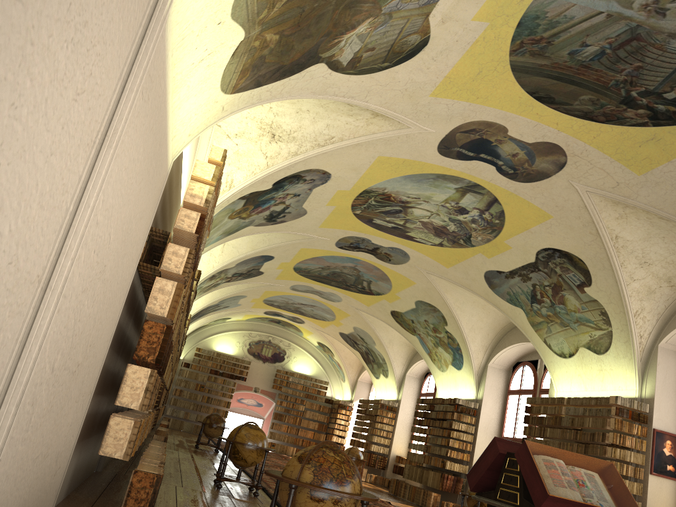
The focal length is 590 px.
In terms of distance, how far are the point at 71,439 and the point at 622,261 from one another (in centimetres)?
1153

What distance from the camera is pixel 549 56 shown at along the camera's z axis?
28.2 ft

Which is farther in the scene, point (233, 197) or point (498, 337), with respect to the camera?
point (498, 337)

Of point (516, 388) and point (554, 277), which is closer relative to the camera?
point (554, 277)

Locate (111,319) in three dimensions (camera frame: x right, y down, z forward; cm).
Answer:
(-236, 57, 610)

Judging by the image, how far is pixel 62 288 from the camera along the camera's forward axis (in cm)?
363

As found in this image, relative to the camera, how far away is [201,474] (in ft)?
45.6

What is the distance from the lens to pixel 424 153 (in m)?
12.0

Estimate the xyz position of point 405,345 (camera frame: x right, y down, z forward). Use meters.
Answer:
(3.22, 3.82, 27.84)

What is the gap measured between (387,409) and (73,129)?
26.1m

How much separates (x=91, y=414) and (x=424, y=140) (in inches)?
301

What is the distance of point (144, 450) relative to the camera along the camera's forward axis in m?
16.4

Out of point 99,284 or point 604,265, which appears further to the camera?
point 604,265

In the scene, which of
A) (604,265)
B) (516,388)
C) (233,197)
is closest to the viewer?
(233,197)

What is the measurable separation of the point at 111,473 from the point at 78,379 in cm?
623

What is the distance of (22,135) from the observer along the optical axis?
8.24 ft

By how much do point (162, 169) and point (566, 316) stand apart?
12250mm

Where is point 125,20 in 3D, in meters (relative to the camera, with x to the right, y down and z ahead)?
(-1.29, -1.49, 3.57)

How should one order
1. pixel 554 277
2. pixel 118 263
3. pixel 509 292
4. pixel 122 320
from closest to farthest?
pixel 118 263 → pixel 122 320 → pixel 554 277 → pixel 509 292

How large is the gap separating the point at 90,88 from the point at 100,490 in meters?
7.11

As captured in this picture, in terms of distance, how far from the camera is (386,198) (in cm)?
1467

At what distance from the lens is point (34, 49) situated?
2.37 metres

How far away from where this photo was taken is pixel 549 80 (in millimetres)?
9162
